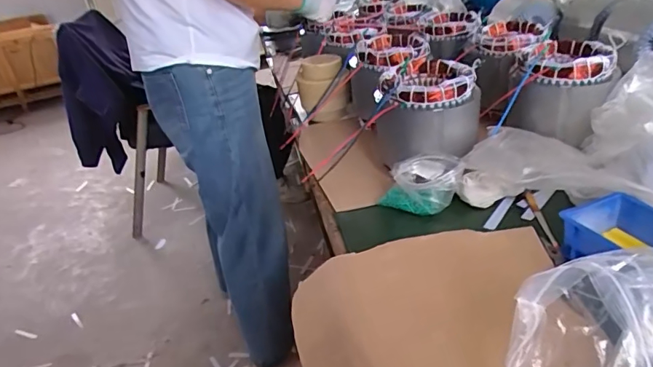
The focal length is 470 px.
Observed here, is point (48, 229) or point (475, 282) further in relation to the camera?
point (48, 229)

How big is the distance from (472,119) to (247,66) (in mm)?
529

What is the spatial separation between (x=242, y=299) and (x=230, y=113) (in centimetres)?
48.9

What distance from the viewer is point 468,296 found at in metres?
0.559

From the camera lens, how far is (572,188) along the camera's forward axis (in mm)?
597

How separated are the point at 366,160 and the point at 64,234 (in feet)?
6.725

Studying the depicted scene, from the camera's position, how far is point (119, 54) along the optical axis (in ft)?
6.682

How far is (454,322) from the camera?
563 mm

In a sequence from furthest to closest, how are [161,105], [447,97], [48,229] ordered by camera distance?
[48,229], [161,105], [447,97]

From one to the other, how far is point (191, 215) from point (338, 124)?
59.66 inches

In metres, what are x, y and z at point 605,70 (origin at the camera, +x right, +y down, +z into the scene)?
(0.427, -0.172, 0.727)

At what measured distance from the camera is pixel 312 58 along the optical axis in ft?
3.442

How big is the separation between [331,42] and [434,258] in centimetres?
69.4

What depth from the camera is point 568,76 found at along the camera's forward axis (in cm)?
72.0

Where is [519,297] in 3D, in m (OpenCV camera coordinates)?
(0.162, 0.095, 0.402)

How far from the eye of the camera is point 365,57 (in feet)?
2.976

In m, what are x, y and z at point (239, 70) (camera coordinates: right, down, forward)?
(-0.187, -0.241, 1.008)

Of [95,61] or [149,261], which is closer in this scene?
[95,61]

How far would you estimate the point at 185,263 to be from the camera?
1.995 m

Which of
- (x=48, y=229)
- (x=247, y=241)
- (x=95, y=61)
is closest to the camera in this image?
(x=247, y=241)

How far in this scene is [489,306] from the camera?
55.6 centimetres

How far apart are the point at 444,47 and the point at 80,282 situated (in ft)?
5.869

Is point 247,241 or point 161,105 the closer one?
point 161,105
